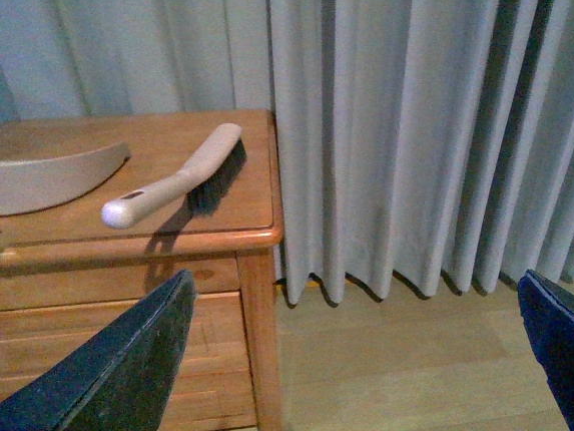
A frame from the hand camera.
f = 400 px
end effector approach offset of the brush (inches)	12
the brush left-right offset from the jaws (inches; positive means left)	5
